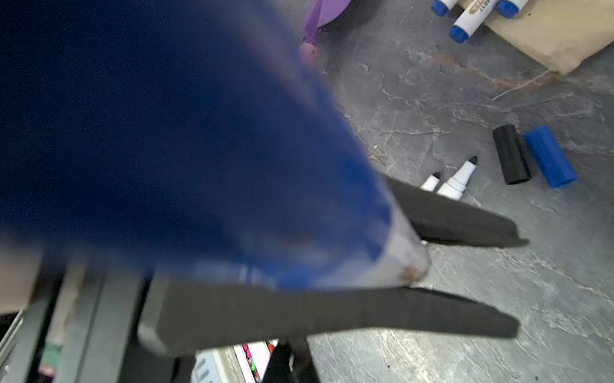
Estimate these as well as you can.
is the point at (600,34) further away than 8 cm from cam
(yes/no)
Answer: yes
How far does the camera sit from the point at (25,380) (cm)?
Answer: 6.7
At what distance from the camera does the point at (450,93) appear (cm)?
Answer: 25.0
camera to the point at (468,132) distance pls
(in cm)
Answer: 24.0
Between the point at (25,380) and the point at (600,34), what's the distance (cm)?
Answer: 28.5
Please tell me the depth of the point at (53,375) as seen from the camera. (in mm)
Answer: 67
